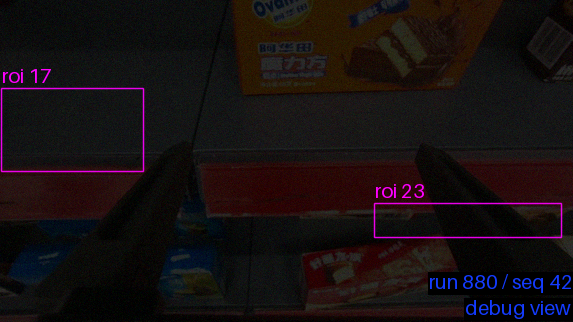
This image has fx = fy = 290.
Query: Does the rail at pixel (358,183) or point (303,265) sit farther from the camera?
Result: point (303,265)
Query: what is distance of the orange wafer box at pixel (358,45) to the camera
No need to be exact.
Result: 0.21 m
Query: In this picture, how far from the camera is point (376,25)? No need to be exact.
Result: 0.20 m
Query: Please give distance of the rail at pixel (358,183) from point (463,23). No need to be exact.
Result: 0.13 m
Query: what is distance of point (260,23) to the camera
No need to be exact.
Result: 0.20 m
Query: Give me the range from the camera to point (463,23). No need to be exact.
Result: 0.20 m
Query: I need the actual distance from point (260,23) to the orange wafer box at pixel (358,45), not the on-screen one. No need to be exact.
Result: 0.07 m
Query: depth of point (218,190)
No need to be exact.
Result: 0.21 m
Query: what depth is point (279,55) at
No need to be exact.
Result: 0.22 m
